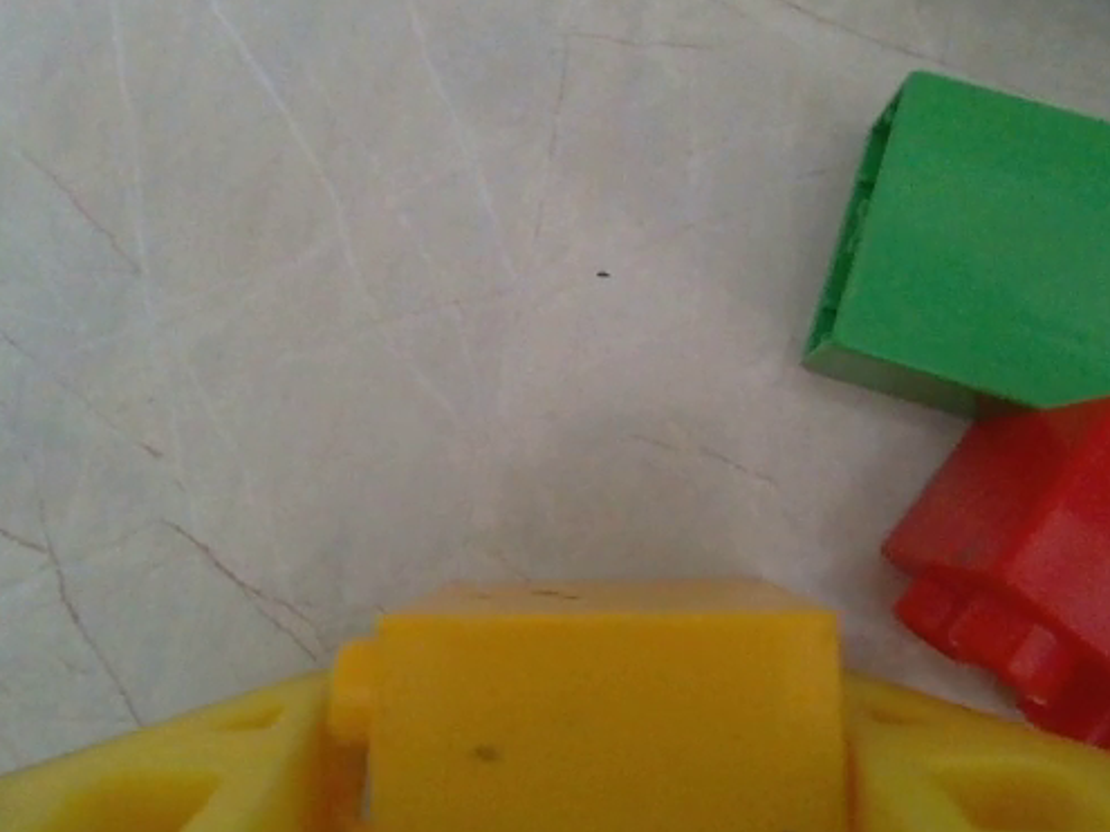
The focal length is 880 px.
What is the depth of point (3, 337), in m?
0.111
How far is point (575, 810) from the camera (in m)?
0.067
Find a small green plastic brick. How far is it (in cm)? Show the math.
Pixel: (1039, 256)
Edge pixels: (1020, 402), (1096, 119)
Size in the image = √((1096 - 1020)² + (402 - 119)²) = 293 px
Actual size ≈ 3.1 cm
Distance = focal length · actual size / size in the image = 880 · 3.1 / 293 = 9.3 cm
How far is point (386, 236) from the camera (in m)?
0.109
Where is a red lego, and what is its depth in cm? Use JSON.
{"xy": [1088, 555], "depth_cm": 7.5}
